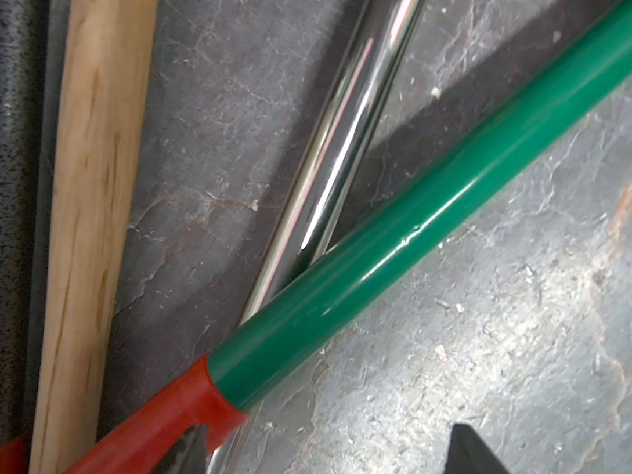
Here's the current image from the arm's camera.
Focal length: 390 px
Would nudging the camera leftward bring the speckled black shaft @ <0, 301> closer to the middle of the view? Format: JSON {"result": "yes"}
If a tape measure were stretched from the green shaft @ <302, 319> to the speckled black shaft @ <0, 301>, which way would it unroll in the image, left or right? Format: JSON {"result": "left"}
